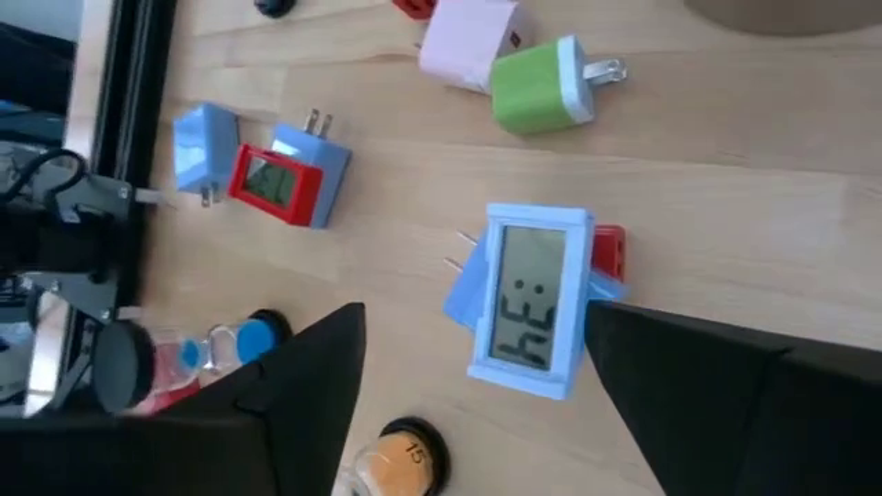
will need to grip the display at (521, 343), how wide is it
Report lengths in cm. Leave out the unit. 2.0
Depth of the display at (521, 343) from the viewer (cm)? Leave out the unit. 15.2
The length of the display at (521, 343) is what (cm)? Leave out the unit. 4.6
